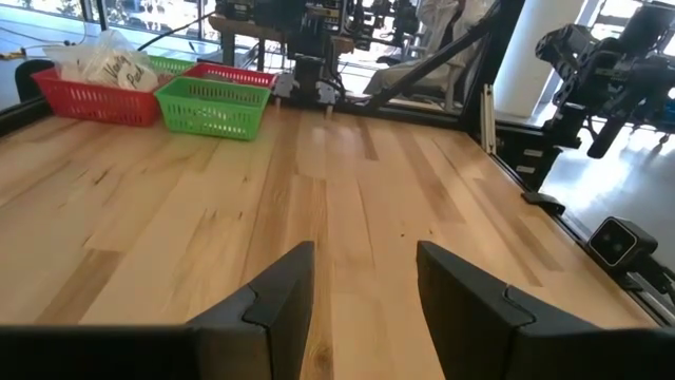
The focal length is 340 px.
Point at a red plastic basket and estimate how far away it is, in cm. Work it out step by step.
Position in the image: (205, 70)
Opposite edges: (188, 68), (274, 81)
Span in the image = √((274 - 188)² + (81 - 68)²) = 87 px
Real span ≈ 15.7 cm
Distance = focal length × real span / span in the image = 340 × 15.7 / 87 = 61.4 cm
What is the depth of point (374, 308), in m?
0.287
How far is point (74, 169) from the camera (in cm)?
38.4
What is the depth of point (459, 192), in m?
0.498
